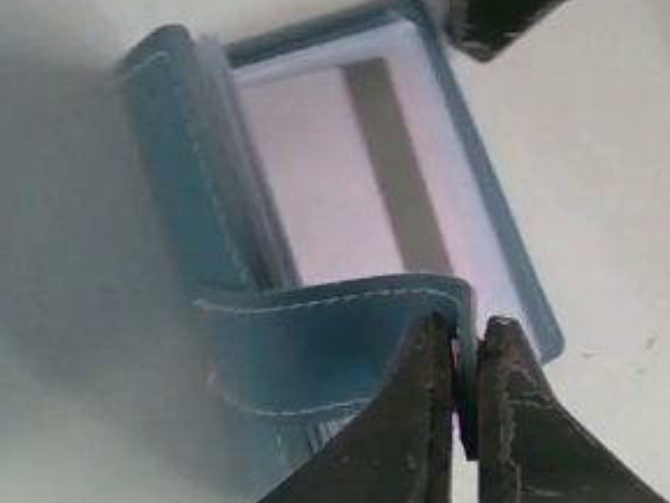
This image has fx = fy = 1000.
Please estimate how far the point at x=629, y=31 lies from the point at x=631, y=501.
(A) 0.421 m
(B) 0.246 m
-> B
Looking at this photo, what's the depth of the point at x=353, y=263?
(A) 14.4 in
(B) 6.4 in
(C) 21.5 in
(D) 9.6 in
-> D
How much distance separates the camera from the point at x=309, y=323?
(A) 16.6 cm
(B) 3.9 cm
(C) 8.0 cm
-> A
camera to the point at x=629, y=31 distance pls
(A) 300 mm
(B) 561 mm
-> A
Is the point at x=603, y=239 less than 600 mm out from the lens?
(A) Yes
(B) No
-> A
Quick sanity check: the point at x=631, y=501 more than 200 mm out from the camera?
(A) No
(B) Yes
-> A
